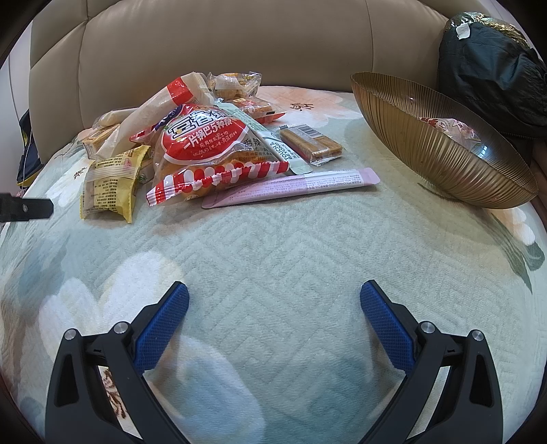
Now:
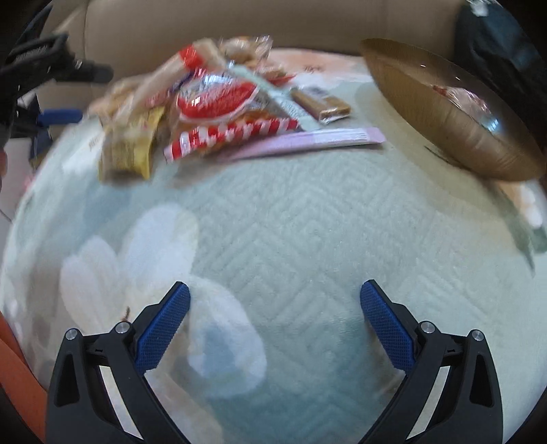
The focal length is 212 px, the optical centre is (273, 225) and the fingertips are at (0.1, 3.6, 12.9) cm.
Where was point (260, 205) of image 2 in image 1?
[250, 258]
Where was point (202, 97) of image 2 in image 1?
[189, 136]
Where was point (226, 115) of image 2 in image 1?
[214, 157]
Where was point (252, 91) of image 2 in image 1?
[240, 130]
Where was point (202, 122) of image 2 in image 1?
[188, 164]
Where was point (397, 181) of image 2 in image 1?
[393, 224]
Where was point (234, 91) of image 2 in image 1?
[222, 131]
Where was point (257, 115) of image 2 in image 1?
[246, 157]
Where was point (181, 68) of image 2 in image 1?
[168, 103]
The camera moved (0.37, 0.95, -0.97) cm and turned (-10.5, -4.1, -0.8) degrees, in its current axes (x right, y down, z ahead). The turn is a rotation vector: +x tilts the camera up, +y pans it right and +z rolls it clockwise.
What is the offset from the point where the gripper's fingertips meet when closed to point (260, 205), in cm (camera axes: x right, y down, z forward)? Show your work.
In image 1: (250, 258)
Lens distortion: small
Corrected for the turn = (250, 258) rotated by (10.5, 4.1, 0.8) degrees = (265, 219)
Shift in y = 219 - 205 = 14 px
Pixels from centre = 219 - 225 = -6 px
Depth = (focal length × move down - pixels from centre × move ahead) / shift = (212 × 0.95 - (-6) × (-0.97)) / 14 = (201.4 - 5.82) / 14 = 195.58 / 14 = 14.0 cm
Right of the camera = (x - centre x) × depth / focal length = (260 - 273) × 14.0 / 212 = -0.9 cm
Down from the camera = (y - centre y) × depth / focal length = (205 - 225) × 14.0 / 212 = -1.3 cm
From the fingertips = (right, down, depth) - fingertips = (-0.9, -1.3, 14.0) - (0.1, 3.6, 12.9) = (-1.0, -4.9, 1.1) cm
Between the fingers? no
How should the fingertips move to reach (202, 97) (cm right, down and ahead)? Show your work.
In image 1: (189, 136)
Lens distortion: too large to triangulate
Estimated depth ≈ 14.2 cm
Right of the camera ≈ -5.8 cm
Down from the camera ≈ -10.4 cm
From the fingertips = (right, down, depth) - fingertips = (-5.8, -10.4, 14.2) - (0.1, 3.6, 12.9) = (-5.9, -14.0, 1.3) cm
Between the fingers? no
